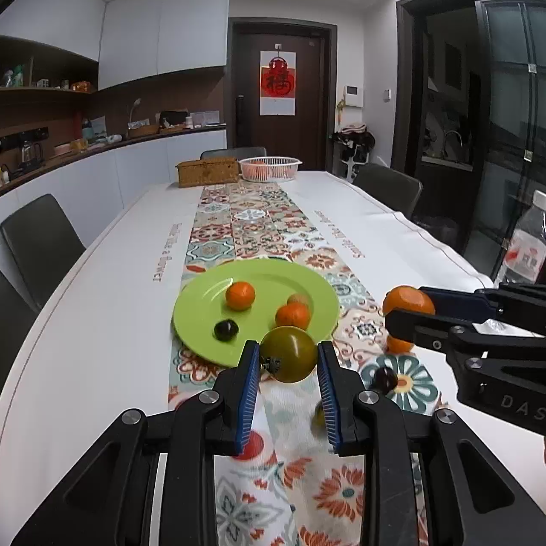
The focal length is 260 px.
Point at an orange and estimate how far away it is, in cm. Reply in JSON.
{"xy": [240, 294], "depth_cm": 33.2}
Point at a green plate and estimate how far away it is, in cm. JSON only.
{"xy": [200, 308], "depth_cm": 33.7}
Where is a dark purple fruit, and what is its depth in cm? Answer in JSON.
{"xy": [226, 329], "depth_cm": 29.1}
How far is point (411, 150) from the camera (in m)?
1.702
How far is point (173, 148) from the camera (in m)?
1.636
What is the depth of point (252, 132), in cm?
211.3
